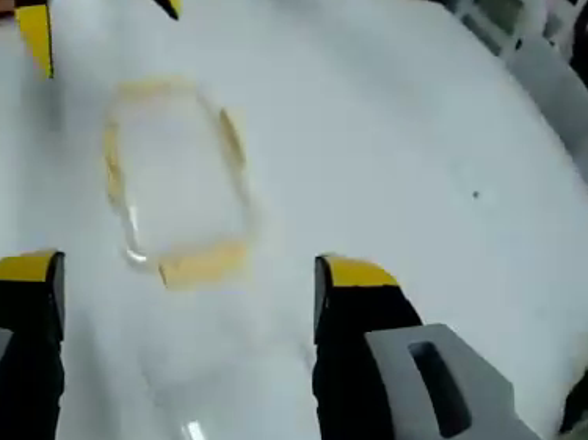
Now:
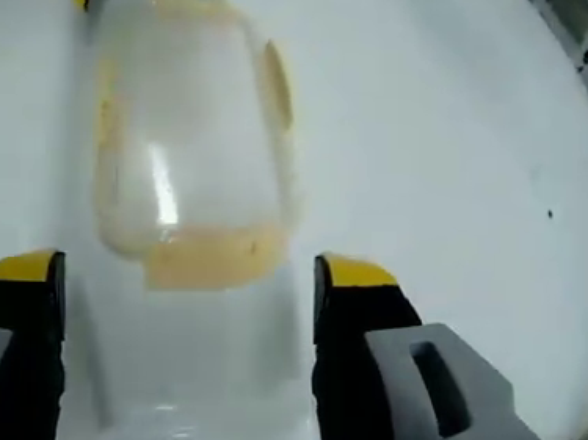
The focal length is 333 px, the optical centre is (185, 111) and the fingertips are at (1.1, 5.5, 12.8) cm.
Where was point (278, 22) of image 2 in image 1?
[221, 80]
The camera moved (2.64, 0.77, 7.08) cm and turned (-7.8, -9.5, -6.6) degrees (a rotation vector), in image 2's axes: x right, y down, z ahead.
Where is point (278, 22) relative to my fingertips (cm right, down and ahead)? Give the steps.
Same point in image 1: (221, 80)
Lens distortion: too large to triangulate
Depth ≈ 25.8 cm
Right of the camera ≈ 7.6 cm
Down from the camera ≈ -7.3 cm
From the fingertips = (right, down, depth) − fingertips = (7.6, -7.3, 25.8) − (1.1, 5.5, 12.8) = (6.5, -12.8, 13.0) cm
Would the fingertips close on that exact spot? no
